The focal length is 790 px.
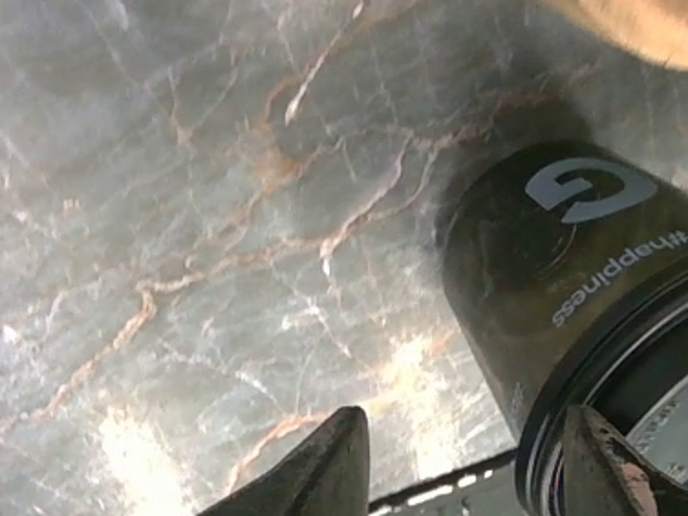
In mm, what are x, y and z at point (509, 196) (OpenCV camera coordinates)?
(44, -16, 206)

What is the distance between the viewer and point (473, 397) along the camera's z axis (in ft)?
0.89

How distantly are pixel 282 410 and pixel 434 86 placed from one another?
0.11 m

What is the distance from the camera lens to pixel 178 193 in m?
0.20

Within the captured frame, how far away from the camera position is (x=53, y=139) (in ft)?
0.63

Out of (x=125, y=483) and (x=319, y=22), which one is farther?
(x=125, y=483)

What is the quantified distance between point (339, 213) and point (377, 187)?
1.2 cm

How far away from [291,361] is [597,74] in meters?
0.12

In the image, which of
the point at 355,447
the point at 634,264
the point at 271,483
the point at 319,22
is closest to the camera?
the point at 271,483

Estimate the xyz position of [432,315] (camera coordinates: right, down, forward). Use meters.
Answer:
(0.028, 0.018, 0.246)

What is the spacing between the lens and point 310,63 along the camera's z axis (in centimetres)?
19.6

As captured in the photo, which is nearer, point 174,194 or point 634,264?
point 634,264

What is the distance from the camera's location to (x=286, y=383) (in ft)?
0.80

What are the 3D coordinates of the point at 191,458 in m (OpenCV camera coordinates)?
(-0.046, 0.062, 0.249)

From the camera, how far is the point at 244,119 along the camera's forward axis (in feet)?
0.65

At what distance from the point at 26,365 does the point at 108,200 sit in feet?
0.17

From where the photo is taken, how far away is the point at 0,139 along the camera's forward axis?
0.19 meters

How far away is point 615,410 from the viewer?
14.3cm

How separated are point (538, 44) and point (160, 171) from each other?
0.333 ft

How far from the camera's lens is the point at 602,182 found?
0.622 feet

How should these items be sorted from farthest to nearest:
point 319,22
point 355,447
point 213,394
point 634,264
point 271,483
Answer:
point 213,394 → point 319,22 → point 634,264 → point 355,447 → point 271,483

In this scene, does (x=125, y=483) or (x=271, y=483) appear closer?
(x=271, y=483)

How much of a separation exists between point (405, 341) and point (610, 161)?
86 millimetres
